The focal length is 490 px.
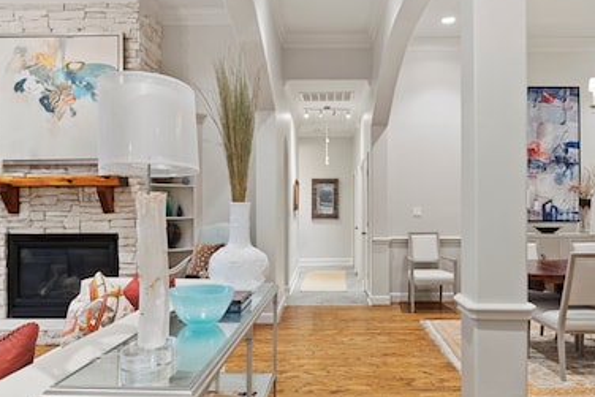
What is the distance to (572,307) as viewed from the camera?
3506mm

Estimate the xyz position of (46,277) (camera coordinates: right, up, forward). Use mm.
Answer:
(-2672, -864, 5341)

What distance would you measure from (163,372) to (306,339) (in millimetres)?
3498

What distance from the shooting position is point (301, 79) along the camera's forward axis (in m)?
6.33

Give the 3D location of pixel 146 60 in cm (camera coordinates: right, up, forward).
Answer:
(-159, 144, 542)

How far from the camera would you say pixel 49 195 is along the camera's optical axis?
5.36m

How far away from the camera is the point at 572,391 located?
3.08 metres

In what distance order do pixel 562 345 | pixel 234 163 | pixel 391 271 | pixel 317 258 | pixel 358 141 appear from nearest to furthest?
pixel 234 163
pixel 562 345
pixel 391 271
pixel 358 141
pixel 317 258

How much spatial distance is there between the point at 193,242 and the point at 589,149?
5.31m

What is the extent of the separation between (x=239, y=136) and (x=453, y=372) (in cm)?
249

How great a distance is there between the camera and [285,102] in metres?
6.71

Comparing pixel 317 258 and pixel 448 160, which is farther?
pixel 317 258

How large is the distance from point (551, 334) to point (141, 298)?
4.44 meters

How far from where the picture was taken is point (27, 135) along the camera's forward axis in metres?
5.30

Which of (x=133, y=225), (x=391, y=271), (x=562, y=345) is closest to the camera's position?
(x=562, y=345)

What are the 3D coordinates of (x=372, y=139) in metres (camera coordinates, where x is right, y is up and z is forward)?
(1.01, 0.76, 6.44)

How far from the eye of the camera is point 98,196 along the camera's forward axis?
5266mm

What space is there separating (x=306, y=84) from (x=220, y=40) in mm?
1287

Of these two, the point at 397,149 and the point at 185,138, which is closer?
the point at 185,138

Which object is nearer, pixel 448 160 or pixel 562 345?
pixel 562 345

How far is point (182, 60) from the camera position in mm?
5824

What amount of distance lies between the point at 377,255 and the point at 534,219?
2.17 m

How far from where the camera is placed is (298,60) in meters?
6.32
